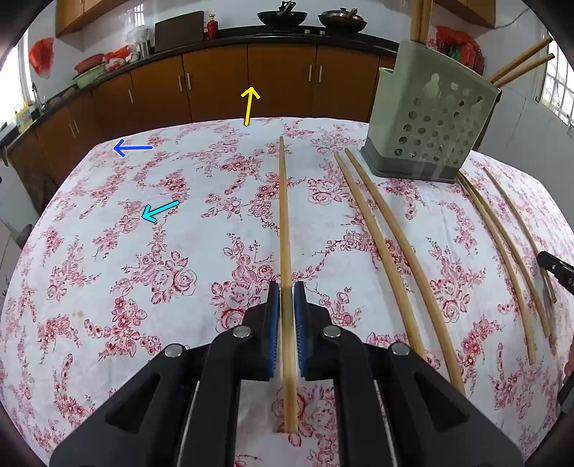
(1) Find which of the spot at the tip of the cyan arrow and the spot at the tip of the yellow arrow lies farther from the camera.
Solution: spot at the tip of the yellow arrow
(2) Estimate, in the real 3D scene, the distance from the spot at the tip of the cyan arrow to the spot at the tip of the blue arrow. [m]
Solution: 0.211
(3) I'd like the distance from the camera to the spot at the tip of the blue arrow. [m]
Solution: 0.255
